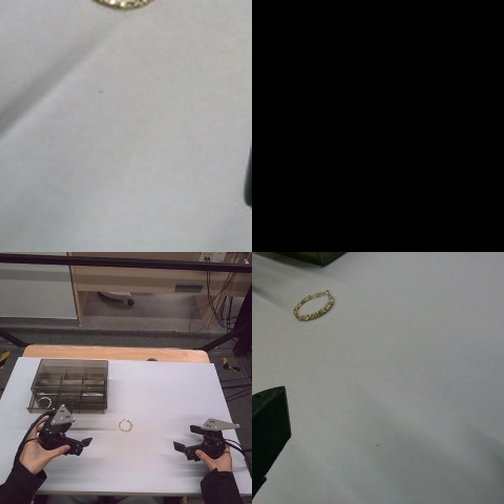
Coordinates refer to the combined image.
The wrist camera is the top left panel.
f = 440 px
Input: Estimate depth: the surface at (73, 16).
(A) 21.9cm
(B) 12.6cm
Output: (A)
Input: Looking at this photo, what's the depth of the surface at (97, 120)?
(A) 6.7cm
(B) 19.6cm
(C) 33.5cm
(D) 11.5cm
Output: (B)
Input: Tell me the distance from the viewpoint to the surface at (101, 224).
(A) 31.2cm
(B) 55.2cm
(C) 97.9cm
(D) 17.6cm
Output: (D)
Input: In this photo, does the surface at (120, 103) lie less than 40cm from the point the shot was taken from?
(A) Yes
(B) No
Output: (A)
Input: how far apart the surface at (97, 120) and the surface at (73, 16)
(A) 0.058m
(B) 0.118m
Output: (A)
